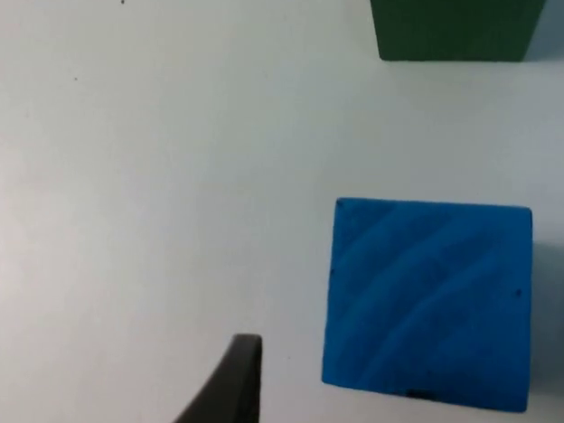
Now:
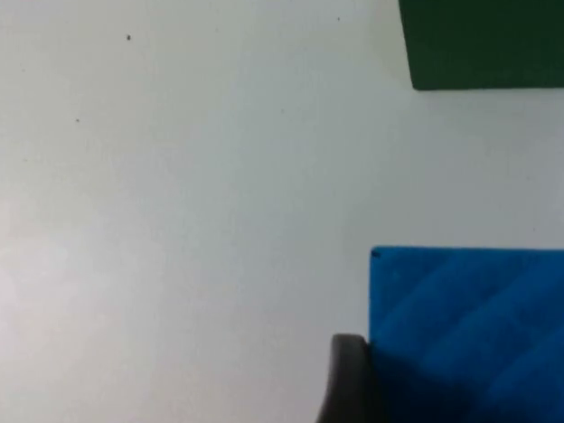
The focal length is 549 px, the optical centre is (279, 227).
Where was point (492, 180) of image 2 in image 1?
[441, 141]
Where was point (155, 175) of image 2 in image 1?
[148, 131]
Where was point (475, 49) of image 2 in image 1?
[430, 28]
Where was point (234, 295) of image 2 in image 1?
[219, 238]
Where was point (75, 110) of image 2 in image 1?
[71, 69]
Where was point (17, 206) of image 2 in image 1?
[19, 157]
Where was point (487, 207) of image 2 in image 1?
[436, 165]
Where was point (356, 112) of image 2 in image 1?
[328, 79]
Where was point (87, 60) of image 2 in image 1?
[81, 21]
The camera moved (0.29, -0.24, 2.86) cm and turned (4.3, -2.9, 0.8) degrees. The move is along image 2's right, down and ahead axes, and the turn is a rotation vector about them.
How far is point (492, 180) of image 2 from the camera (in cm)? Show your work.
Same point in image 1: (441, 141)
Lens distortion: small
Corrected for the turn = (441, 141) rotated by (-4.3, 2.9, -0.8) degrees = (469, 179)
Parallax in x = 469 - 492 = -23 px
Pixels from centre = 469 - 279 = 190 px
Depth = (focal length * move right - pixels from centre * move ahead) / parallax = (549 * 0.29 - 190 * 2.86) / (-23) = (159.21 - 543.4) / (-23) = -384.19 / (-23) = 16.7 cm
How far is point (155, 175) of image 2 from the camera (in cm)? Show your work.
Same point in image 1: (148, 131)
Lens distortion: small
Corrected for the turn = (148, 131) rotated by (-4.3, 2.9, -0.8) degrees = (177, 175)
Parallax in x = 177 - 155 = 22 px
Pixels from centre = 177 - 279 = -102 px
Depth = (focal length * move right - pixels from centre * move ahead) / parallax = (549 * 0.29 - (-102) * 2.86) / 22 = (159.21 - (-291.72)) / 22 = 450.93 / 22 = 20.5 cm
